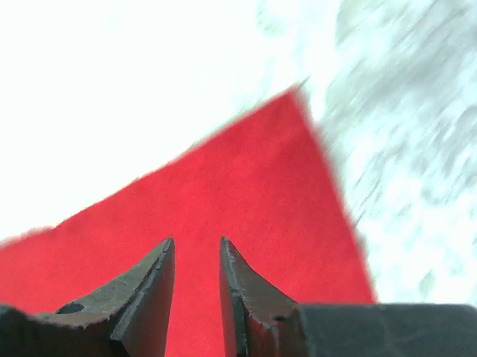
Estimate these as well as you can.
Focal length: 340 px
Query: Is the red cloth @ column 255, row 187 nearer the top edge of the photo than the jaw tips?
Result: Yes.
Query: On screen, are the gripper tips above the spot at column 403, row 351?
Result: Yes.
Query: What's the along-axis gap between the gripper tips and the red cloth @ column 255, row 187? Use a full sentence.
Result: Along the tool axis, the red cloth sits beyond the tool tip by 9 cm.
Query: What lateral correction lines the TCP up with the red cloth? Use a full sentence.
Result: The horizontal offset in the image from the tool tip to the red cloth is 4 cm to the right.
